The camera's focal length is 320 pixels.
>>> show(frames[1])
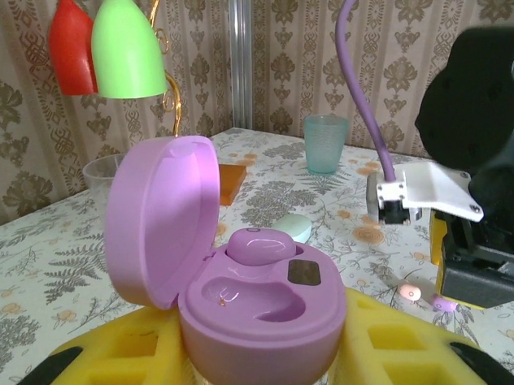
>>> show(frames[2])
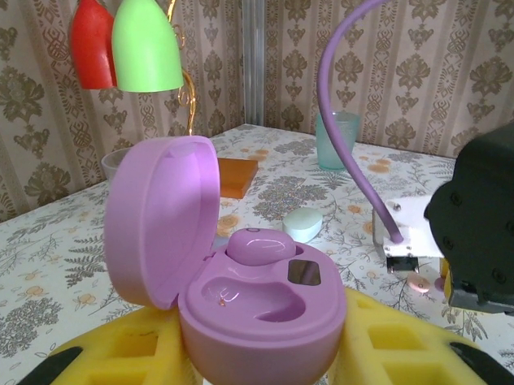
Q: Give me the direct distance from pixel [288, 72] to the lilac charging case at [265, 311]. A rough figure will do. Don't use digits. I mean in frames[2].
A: Eighty-four centimetres
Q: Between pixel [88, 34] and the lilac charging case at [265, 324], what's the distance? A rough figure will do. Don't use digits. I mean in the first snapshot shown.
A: Forty-seven centimetres
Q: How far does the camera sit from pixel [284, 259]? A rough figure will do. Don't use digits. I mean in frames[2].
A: Nine centimetres
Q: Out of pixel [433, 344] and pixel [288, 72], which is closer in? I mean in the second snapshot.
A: Pixel [433, 344]
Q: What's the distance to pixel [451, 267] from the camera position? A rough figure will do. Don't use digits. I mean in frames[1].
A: Twenty-four centimetres
